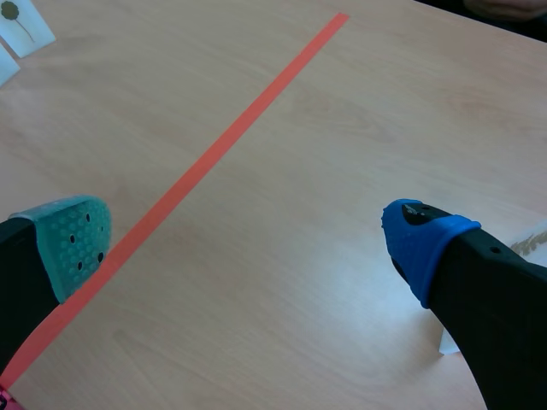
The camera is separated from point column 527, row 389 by 6 cm.
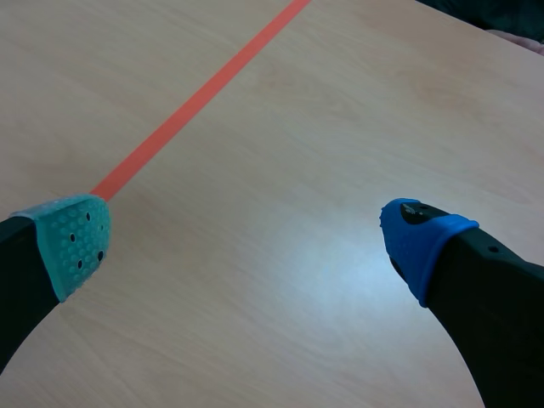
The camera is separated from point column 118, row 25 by 42 cm.
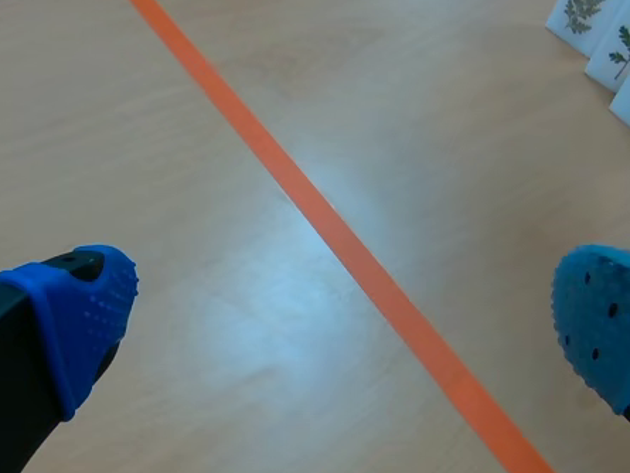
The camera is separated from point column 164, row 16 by 45 cm.
